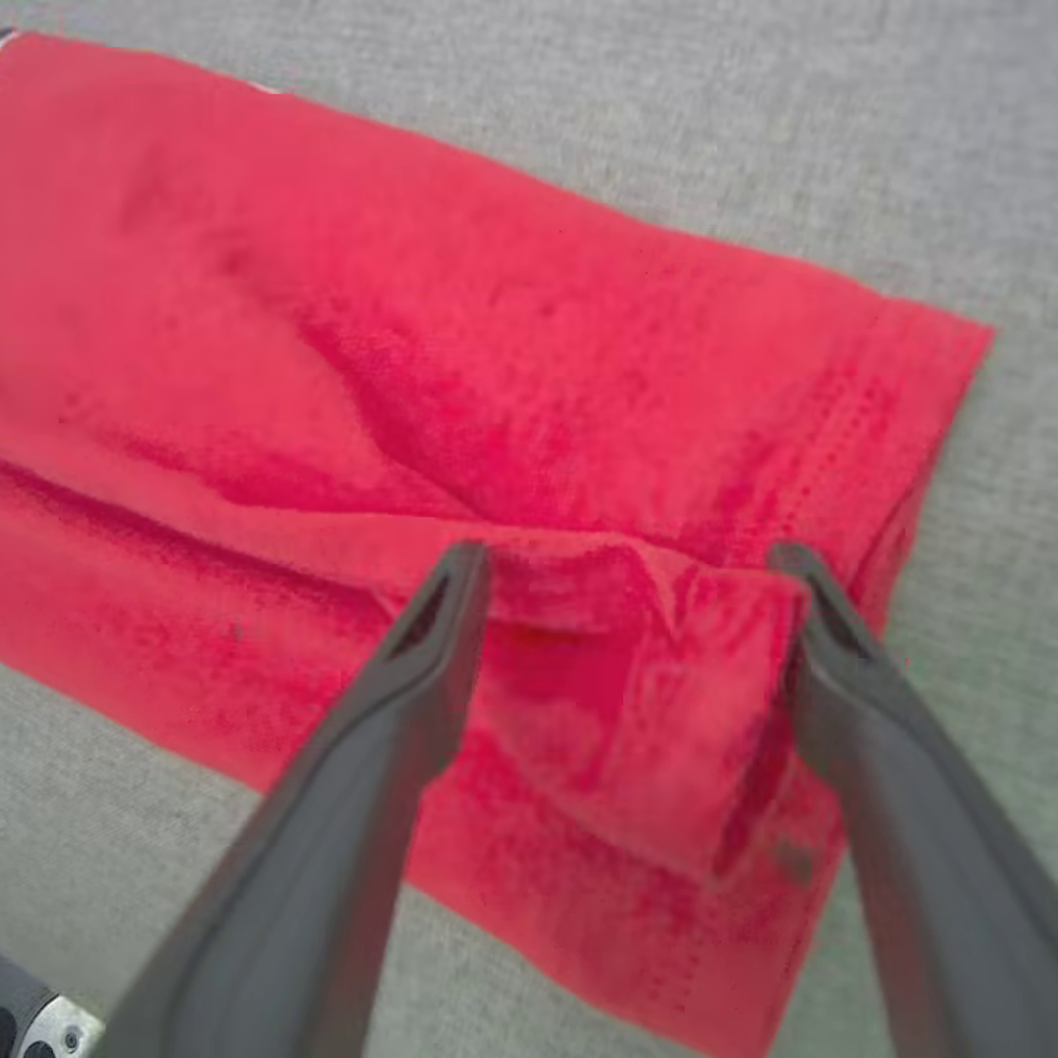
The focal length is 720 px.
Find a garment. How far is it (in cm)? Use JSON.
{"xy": [418, 322], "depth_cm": 14.0}
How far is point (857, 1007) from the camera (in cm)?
11.7
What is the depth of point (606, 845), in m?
0.124
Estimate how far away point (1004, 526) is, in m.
0.121
